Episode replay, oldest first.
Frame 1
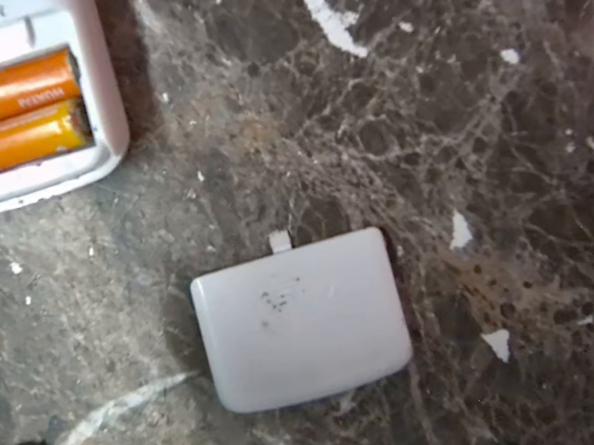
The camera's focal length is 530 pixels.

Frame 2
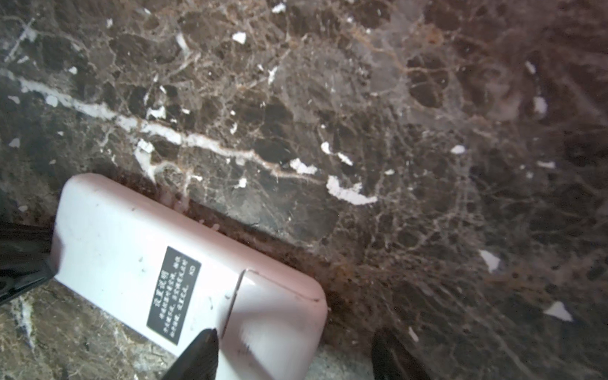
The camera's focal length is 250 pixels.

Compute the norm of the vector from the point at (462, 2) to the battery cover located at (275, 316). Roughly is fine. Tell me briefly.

Just about 13 centimeters.

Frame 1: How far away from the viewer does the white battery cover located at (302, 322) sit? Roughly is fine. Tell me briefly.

Estimated at 13 centimeters.

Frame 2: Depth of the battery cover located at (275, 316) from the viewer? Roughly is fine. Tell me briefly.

Looks like 9 centimeters.

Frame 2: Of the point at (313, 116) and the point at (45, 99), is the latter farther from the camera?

Yes.

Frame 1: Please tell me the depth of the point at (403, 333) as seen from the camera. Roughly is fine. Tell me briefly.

Estimated at 13 centimeters.

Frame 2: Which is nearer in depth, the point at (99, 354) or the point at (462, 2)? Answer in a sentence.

The nearer one is the point at (462, 2).

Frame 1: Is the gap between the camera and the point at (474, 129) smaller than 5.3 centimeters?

No.

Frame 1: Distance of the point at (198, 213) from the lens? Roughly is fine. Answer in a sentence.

The point at (198, 213) sits about 13 centimeters away.

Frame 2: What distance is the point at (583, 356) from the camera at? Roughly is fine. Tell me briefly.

Roughly 9 centimeters from the viewpoint.

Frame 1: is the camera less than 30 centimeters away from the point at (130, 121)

Yes.

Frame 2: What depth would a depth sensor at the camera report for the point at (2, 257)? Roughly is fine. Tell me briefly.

Estimated at 10 centimeters.

